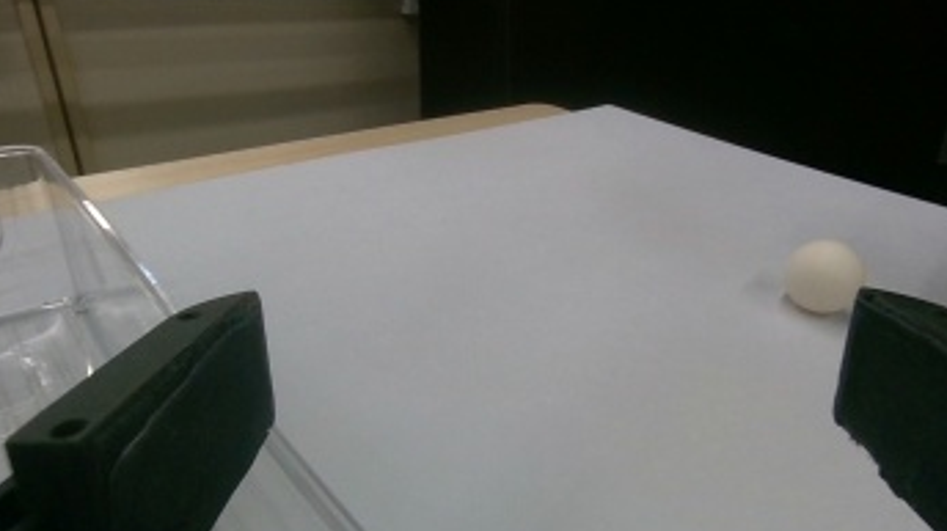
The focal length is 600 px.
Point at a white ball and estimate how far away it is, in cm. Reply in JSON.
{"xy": [827, 271], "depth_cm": 31.1}
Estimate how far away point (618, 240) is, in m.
0.39
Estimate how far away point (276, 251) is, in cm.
33.6
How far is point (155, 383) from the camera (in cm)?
6.4
